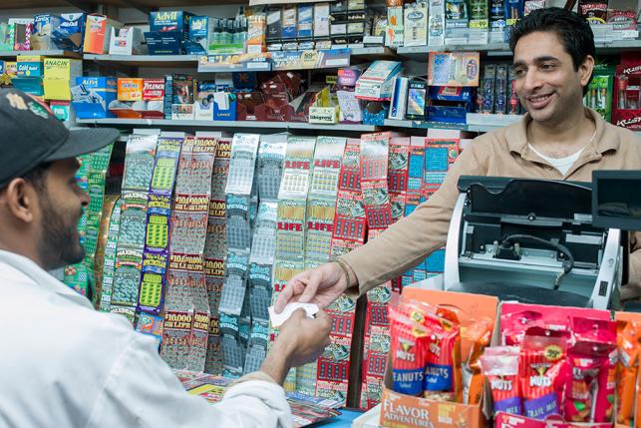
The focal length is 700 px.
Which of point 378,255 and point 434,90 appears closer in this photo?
point 378,255

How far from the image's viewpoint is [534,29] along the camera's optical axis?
2512 mm

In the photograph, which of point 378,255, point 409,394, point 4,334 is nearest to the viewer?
point 4,334

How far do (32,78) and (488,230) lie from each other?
4287 millimetres

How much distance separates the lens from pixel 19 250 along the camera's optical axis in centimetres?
136

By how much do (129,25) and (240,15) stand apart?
1.27 m

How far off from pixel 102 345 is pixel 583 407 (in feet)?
2.76

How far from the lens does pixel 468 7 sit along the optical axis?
3857 millimetres

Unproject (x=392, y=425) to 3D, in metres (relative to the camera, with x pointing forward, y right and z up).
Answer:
(1.39, 0.14, -0.42)

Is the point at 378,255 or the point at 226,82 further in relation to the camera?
the point at 226,82

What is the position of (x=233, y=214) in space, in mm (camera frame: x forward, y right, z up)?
(4477, -552, -6)

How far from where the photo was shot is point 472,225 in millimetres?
2049

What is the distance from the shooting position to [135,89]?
16.4 ft

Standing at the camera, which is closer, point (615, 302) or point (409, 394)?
point (409, 394)

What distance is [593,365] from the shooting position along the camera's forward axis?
1.23m

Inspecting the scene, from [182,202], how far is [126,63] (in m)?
1.47

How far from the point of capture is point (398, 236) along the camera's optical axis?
2471 millimetres

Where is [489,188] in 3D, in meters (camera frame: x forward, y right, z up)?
(2.01, 0.49, 0.07)

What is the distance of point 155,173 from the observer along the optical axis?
15.6 ft

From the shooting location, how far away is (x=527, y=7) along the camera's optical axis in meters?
3.73

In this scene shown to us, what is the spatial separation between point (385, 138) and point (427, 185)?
0.36m

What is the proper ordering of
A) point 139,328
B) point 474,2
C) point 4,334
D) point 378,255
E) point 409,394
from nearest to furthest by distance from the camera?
point 4,334 < point 409,394 < point 378,255 < point 474,2 < point 139,328

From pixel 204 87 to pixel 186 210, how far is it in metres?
0.90
